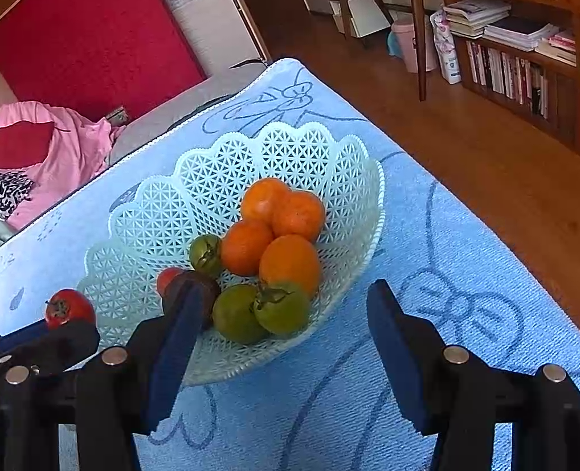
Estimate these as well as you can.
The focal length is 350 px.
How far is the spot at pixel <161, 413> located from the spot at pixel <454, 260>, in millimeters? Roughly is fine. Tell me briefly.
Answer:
Roughly 177 mm in a straight line.
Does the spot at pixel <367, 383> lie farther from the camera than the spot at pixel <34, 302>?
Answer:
nope
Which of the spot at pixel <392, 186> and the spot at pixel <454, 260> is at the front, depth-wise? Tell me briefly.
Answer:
I'd say the spot at pixel <454, 260>.
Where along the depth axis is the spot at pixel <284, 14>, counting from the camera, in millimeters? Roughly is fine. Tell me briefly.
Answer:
Close to 4597 mm.
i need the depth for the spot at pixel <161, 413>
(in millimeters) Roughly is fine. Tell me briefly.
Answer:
Close to 74 mm.
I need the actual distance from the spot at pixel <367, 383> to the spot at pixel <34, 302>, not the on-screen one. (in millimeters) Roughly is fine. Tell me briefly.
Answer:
Approximately 399 mm.
